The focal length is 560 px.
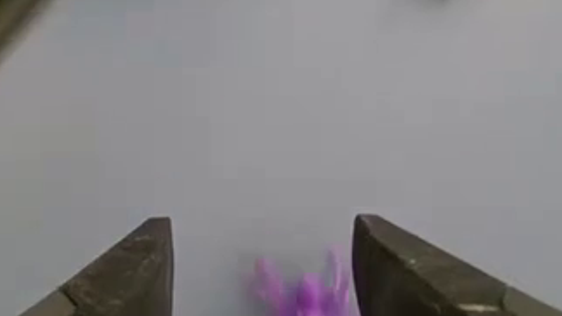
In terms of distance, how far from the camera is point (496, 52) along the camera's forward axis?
183 mm

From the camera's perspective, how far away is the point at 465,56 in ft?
0.591

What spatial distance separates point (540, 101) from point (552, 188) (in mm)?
28

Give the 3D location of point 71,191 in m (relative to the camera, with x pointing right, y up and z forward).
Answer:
(-0.053, -0.009, 0.138)

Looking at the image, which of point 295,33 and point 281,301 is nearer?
point 281,301

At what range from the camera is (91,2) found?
6.31 inches

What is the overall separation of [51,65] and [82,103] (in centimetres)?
1.5

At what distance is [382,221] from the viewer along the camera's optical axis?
0.106 meters

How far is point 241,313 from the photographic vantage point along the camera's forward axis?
0.136 meters

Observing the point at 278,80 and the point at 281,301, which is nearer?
the point at 281,301

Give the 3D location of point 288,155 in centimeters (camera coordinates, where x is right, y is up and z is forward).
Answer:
(0.2, 0.1, 15.5)

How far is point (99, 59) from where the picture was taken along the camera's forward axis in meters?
0.154

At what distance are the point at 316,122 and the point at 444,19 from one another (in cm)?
5.7

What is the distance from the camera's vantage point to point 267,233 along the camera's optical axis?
146 mm

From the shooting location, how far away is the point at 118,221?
0.138 meters

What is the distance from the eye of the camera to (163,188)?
0.144m

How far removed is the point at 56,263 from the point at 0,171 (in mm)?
29

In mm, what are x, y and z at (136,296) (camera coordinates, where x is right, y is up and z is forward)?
(-19, -18, 72)

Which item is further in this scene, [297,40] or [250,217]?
[297,40]
